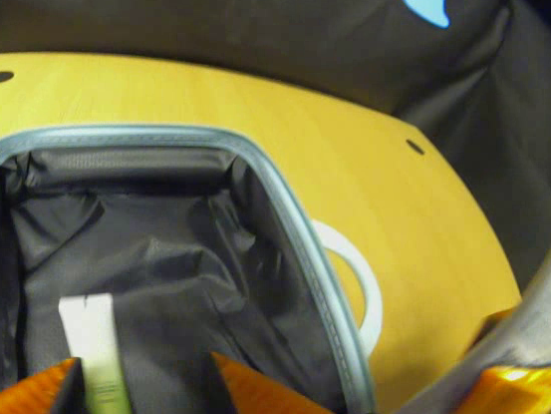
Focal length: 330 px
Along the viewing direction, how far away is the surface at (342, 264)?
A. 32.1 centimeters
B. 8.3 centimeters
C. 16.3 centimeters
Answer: A
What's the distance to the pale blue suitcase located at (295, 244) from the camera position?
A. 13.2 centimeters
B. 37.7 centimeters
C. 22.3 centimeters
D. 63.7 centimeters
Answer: C
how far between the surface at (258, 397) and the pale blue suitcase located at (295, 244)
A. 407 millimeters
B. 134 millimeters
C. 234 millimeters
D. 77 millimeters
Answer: B
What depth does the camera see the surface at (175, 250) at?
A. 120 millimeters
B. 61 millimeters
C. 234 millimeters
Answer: C
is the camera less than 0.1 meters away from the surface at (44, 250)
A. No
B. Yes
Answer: A
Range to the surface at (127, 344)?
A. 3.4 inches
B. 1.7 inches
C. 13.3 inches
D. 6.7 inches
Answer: D
